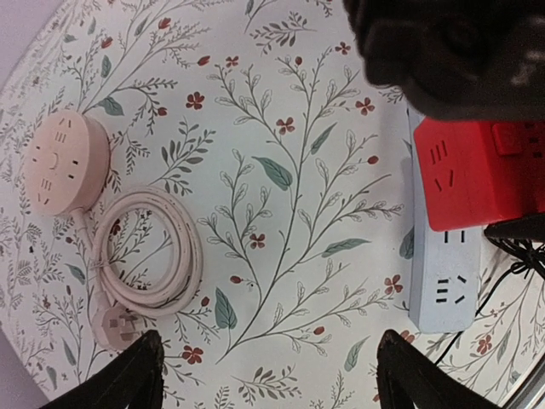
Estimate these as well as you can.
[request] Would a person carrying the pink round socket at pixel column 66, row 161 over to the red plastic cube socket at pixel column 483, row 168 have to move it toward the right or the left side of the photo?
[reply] right
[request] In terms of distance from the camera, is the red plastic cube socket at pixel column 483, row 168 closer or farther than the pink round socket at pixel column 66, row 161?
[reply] closer
